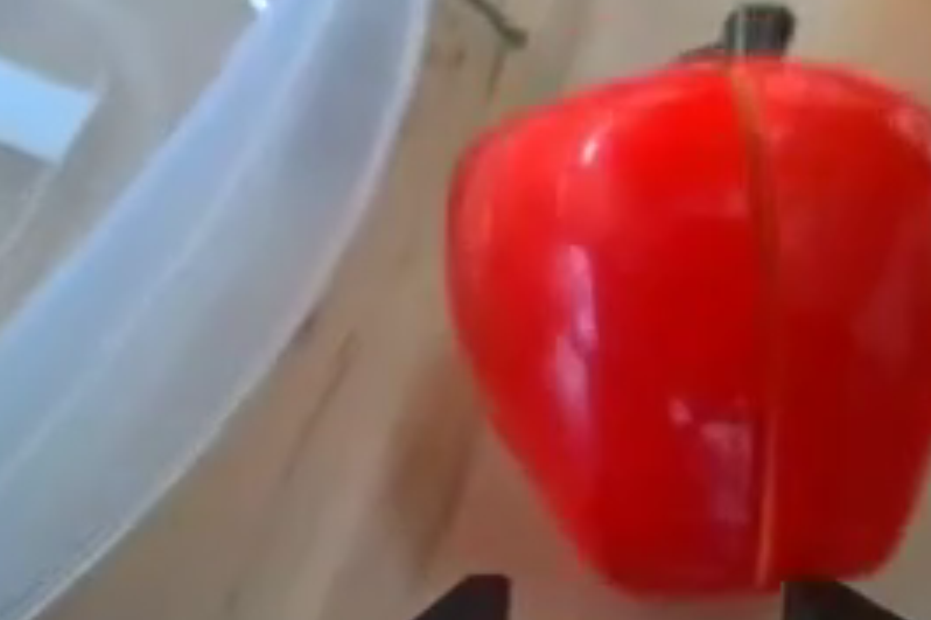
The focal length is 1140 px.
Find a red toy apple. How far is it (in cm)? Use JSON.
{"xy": [715, 274], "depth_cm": 9.3}
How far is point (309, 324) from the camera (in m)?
0.14
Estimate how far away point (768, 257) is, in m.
0.09
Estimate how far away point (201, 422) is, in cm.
13.1
